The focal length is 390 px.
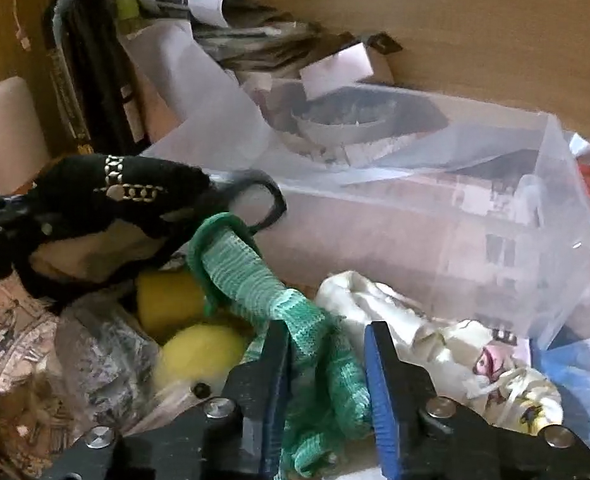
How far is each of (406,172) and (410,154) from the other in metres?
0.017

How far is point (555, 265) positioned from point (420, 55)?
292 millimetres

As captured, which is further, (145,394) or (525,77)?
(525,77)

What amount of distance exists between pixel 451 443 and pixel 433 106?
0.275m

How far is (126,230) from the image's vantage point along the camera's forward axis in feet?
0.566

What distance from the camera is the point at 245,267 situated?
14.0cm

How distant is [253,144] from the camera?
364mm

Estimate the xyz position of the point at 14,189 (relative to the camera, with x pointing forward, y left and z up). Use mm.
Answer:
(323, 290, 51)

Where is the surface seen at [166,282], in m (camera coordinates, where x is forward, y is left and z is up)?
(0.181, 0.062, -0.020)

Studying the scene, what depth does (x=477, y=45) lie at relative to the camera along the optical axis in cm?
31.9

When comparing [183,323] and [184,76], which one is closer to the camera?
[183,323]

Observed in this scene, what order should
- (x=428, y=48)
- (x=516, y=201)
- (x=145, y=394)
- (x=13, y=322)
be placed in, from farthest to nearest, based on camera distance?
(x=428, y=48) → (x=516, y=201) → (x=13, y=322) → (x=145, y=394)

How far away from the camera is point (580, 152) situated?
0.310 metres

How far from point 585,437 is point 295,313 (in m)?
0.154

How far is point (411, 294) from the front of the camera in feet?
0.660

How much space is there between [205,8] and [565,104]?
35.7 cm

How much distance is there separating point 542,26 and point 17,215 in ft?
1.377

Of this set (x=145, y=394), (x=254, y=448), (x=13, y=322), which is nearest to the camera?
(x=254, y=448)

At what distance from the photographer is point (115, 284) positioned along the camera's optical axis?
188 mm

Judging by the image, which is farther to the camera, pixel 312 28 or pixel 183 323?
pixel 312 28

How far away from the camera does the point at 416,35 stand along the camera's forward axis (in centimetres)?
34.6

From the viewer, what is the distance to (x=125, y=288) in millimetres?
191

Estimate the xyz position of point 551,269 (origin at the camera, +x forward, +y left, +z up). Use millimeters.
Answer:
(150, -117, -14)
